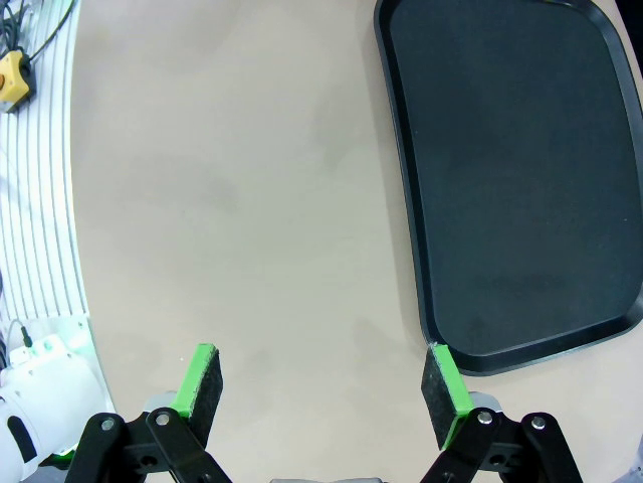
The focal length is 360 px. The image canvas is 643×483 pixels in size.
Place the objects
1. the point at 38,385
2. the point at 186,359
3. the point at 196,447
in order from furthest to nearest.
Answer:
the point at 38,385, the point at 186,359, the point at 196,447

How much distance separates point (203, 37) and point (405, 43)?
0.17m

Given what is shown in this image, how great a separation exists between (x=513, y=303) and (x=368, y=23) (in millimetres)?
265

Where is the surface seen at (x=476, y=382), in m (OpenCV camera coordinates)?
(0.135, 0.117, 0.286)

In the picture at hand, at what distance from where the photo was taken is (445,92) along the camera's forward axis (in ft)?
0.86

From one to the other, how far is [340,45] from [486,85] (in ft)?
0.41

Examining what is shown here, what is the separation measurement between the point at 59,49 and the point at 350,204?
551mm

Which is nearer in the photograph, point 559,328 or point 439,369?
point 439,369

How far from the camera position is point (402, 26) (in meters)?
0.26

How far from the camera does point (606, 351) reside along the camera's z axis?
27.8 centimetres

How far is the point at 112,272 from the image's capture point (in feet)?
0.96

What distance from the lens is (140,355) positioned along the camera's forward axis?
30.0 cm

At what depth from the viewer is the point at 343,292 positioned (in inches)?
11.21

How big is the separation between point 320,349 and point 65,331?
0.41 meters

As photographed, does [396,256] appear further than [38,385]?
No

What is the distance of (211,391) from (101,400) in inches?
17.79

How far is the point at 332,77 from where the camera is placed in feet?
0.88

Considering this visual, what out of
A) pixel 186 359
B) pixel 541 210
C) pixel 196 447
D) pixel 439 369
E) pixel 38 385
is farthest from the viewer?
pixel 38 385

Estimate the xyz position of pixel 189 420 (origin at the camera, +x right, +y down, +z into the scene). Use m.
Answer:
(-0.038, 0.048, 0.090)

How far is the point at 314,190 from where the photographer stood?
0.913ft

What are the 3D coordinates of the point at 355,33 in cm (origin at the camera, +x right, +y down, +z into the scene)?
(2.7, -18.0, 26.4)

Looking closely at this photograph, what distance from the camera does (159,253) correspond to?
0.951ft
